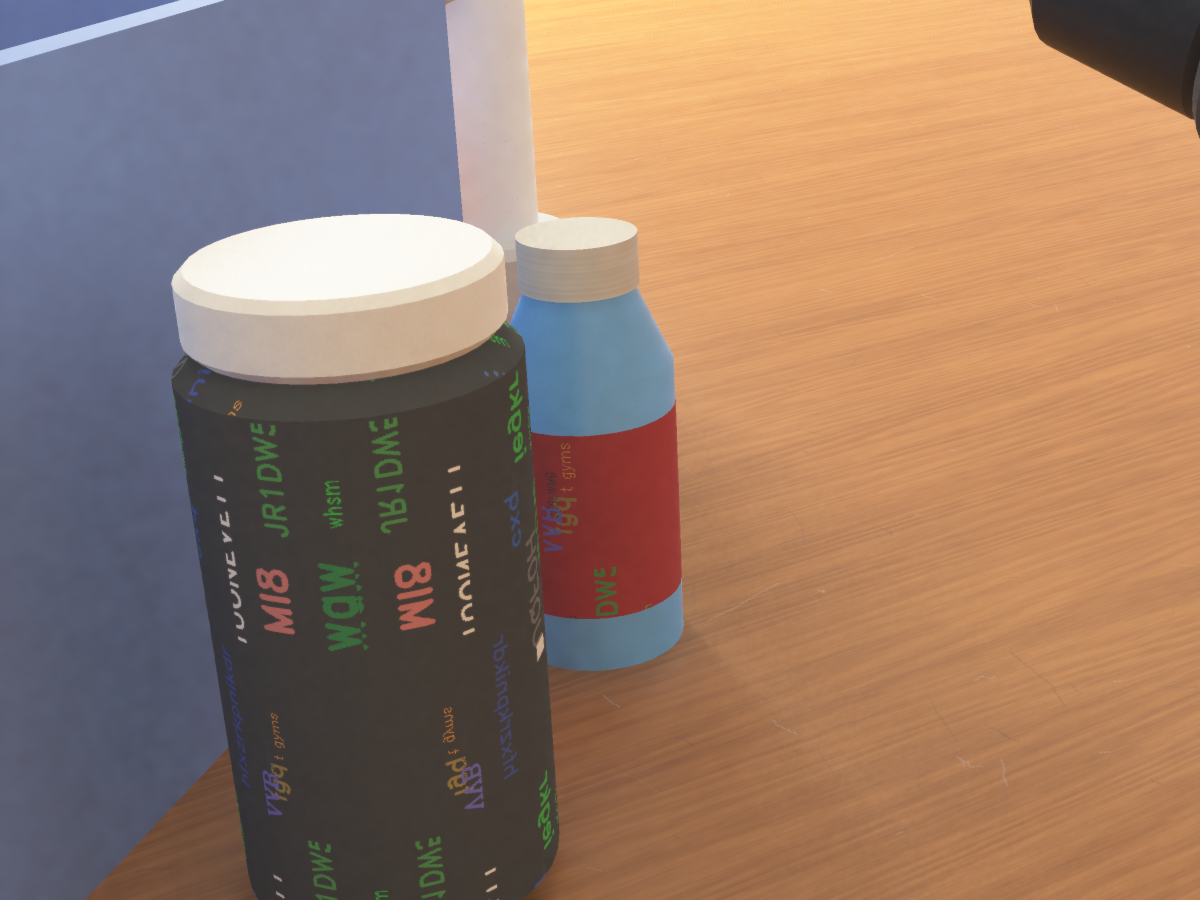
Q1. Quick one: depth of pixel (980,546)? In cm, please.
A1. I'd say 49.0 cm.

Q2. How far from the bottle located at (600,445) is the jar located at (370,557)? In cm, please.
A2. The distance is about 12.2 cm.

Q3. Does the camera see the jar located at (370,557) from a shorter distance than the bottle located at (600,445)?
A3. yes

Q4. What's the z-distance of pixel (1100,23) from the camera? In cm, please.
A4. Depth: 36.9 cm.

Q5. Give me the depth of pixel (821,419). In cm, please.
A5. I'd estimate 58.8 cm.

